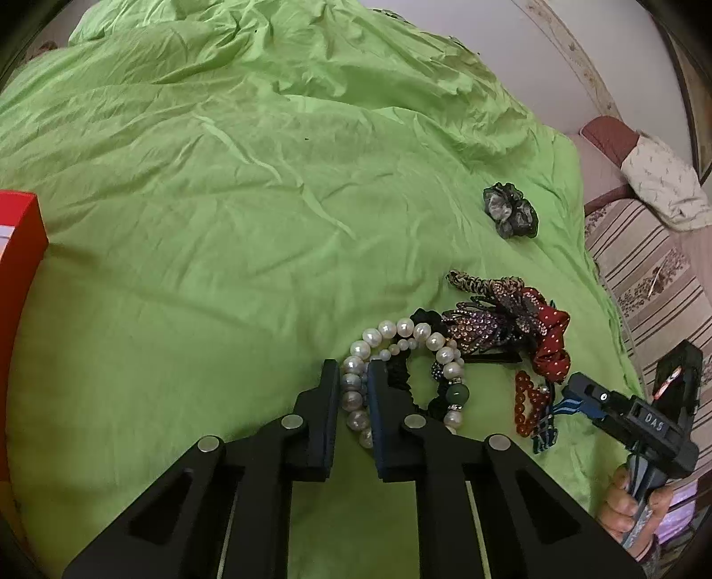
[INFO] the spot at <229, 196> to the green bedsheet seen at <223, 201> dist: 0.2 inches
